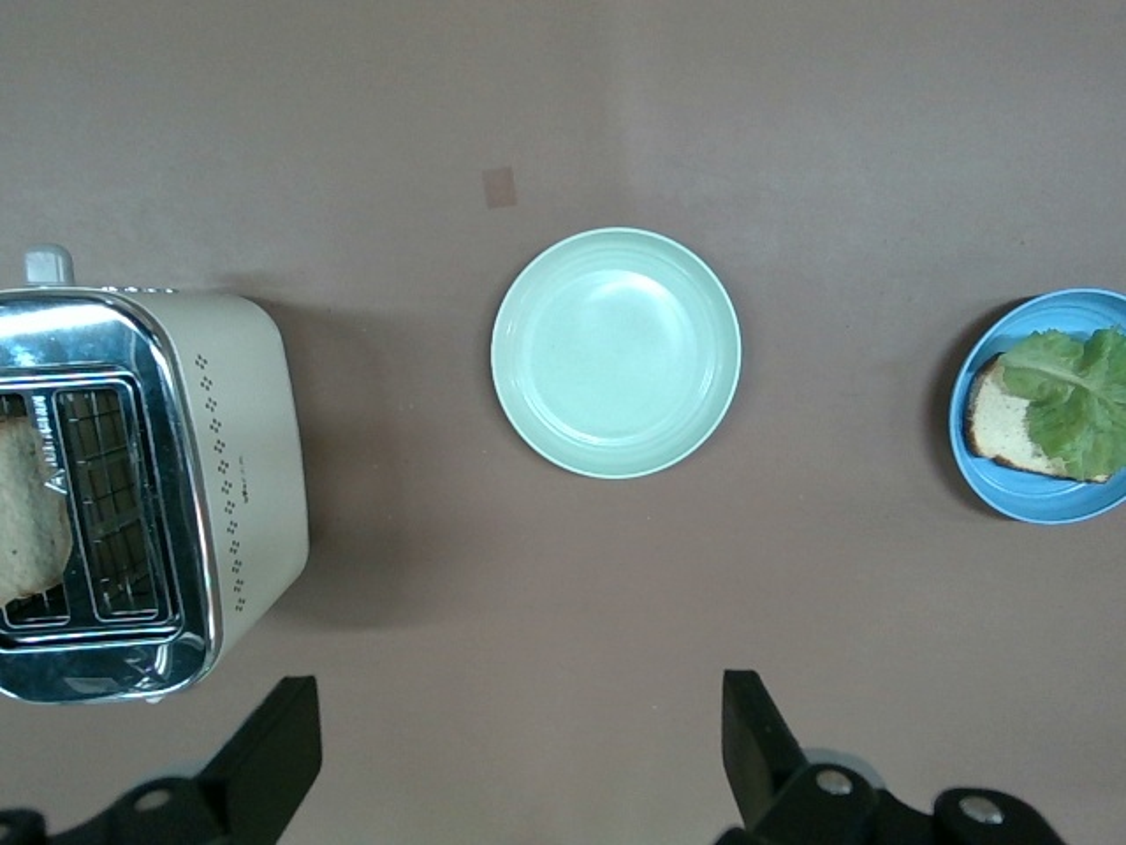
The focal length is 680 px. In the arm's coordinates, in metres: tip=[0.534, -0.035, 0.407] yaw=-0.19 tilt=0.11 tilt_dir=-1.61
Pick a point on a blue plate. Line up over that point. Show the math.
Blue plate: at (616, 333)
Spot straight below the gripper: (548, 410)
Offset right in the image: about 0.057 m
Offset up in the image: about 0.062 m
Image right, in the arm's axes = (cos(yaw), sin(yaw)) = (cos(-0.19), sin(-0.19)) = (0.982, -0.189)
Image up, in the arm's axes = (-sin(yaw), cos(yaw)) = (0.189, 0.982)
Move = offset right * image right + offset up * image up = 0.057 * (0.982, -0.189) + 0.062 * (0.189, 0.982) = (0.068, 0.050) m
Target = tip + move = (0.534, -0.035) + (0.068, 0.050) = (0.602, 0.015) m
Distance to move = sqrt(0.068^2 + 0.050^2) = 0.084 m
Lined up before moving (within 0.02 m)? 0.084 >= 0.02, so no
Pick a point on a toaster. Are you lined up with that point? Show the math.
Toaster: at (153, 391)
Spot straight below the gripper: (548, 410)
Offset right in the image: about -0.218 m
Offset up in the image: about 0.046 m
Image right, in the arm's axes = (cos(yaw), sin(yaw)) = (cos(-0.19), sin(-0.19)) = (0.982, -0.189)
Image up, in the arm's axes = (-sin(yaw), cos(yaw)) = (0.189, 0.982)
Move = offset right * image right + offset up * image up = -0.218 * (0.982, -0.189) + 0.046 * (0.189, 0.982) = (-0.205, 0.086) m
Target = tip + move = (0.534, -0.035) + (-0.205, 0.086) = (0.329, 0.051) m
Distance to move = sqrt((-0.205)^2 + 0.086^2) = 0.222 m
Lined up (within 0.02 m)? 0.222 >= 0.02, so no
